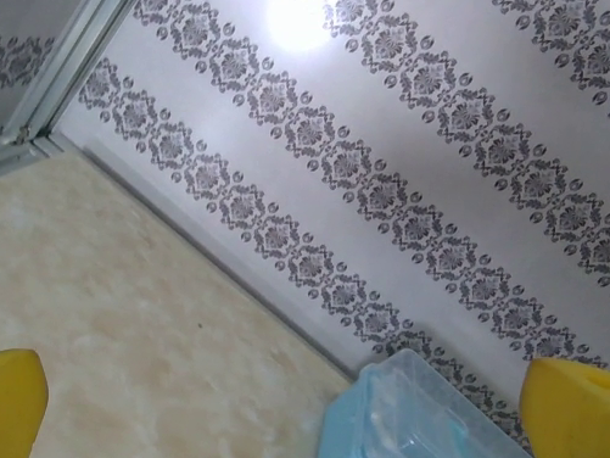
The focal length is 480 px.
Relative to the end effector, the box near (423,431) falls on the right.
Looking down the gripper's axis, the fingertips are behind the box near (423,431) by 8.8 inches.
To aim directly at the box near (423,431), the end effector must shift, in its own camera frame, down.
